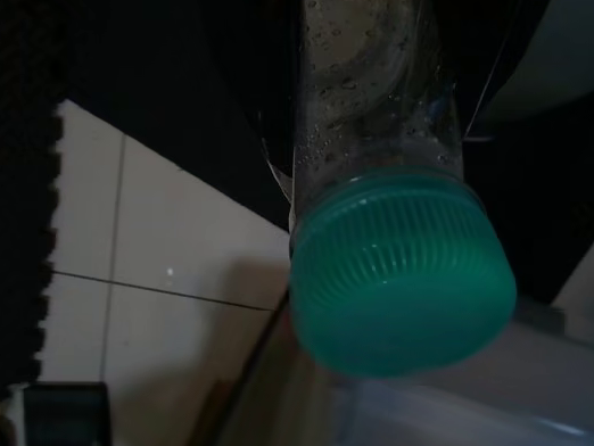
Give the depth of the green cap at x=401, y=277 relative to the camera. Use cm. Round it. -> 6
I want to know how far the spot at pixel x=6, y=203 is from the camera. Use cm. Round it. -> 64
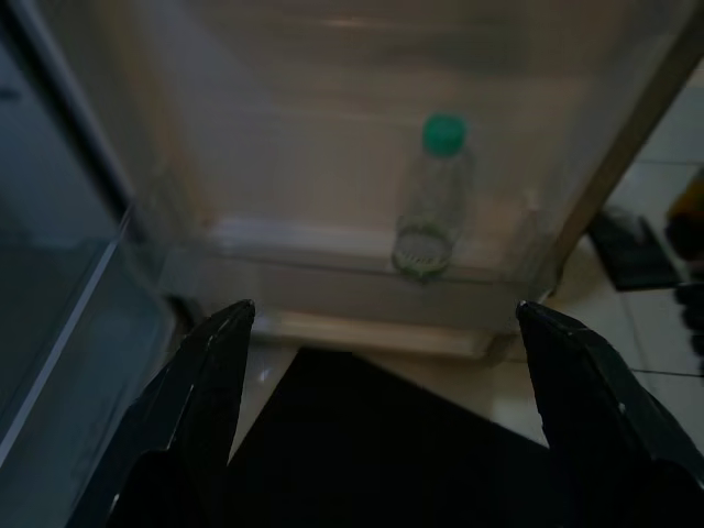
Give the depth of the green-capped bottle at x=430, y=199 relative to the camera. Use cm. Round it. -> 37
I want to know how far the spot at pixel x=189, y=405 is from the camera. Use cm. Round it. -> 7
